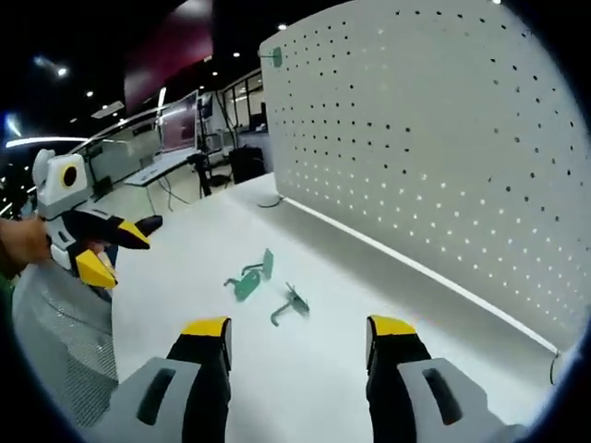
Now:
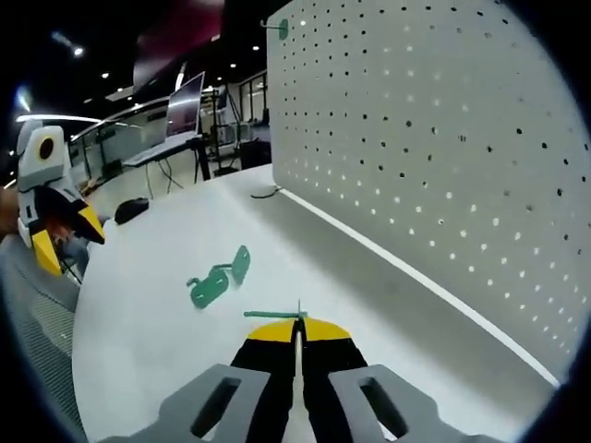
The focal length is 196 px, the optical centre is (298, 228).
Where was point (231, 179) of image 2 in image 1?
[236, 192]
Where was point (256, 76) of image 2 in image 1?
[238, 81]
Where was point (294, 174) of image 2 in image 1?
[296, 185]
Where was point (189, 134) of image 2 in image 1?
[188, 150]
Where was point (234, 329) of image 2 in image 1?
[272, 313]
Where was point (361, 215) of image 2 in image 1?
[359, 217]
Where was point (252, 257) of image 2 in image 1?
[274, 257]
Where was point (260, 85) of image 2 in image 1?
[243, 90]
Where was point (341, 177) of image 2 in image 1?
[337, 187]
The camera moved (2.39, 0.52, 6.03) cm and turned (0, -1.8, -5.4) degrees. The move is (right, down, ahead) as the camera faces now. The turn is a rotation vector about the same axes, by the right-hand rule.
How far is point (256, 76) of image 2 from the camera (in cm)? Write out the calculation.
Match in image 1: (238, 81)
Lens distortion: too large to triangulate
Depth ~ 428.3 cm
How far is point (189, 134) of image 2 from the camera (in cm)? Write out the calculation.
Match in image 1: (188, 150)
Lens distortion: too large to triangulate
Depth ~ 55.9 cm
